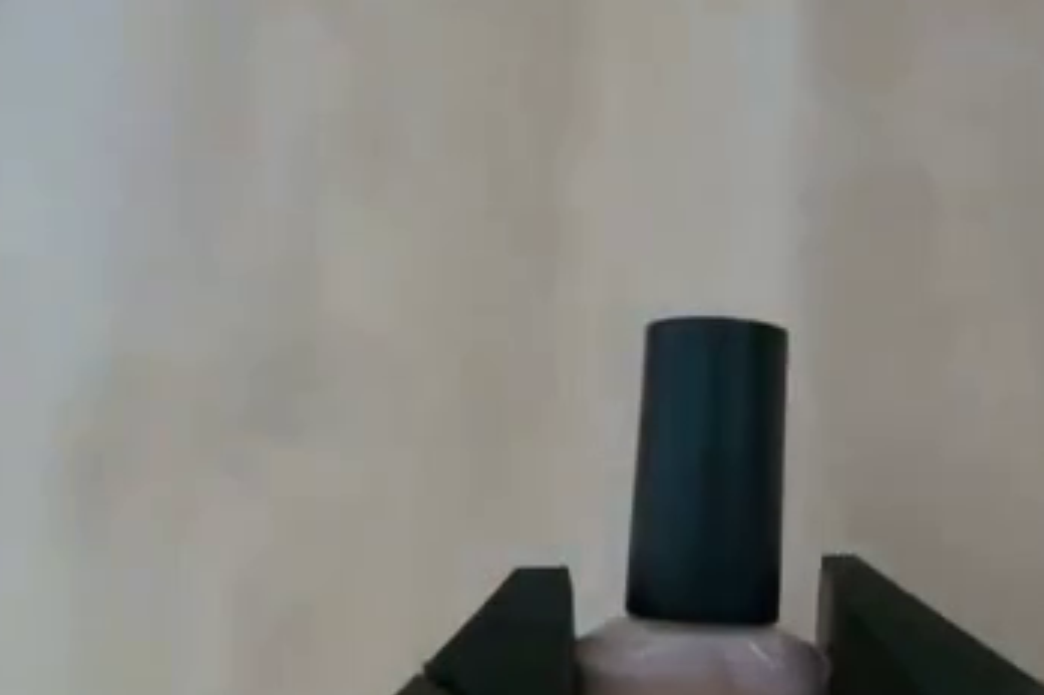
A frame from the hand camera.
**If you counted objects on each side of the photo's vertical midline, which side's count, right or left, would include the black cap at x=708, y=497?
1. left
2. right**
2

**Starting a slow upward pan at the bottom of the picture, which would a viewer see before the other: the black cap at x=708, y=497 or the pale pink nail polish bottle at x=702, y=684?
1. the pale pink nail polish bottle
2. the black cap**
1

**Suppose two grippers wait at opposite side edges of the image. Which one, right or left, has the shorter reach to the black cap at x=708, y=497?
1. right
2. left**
1

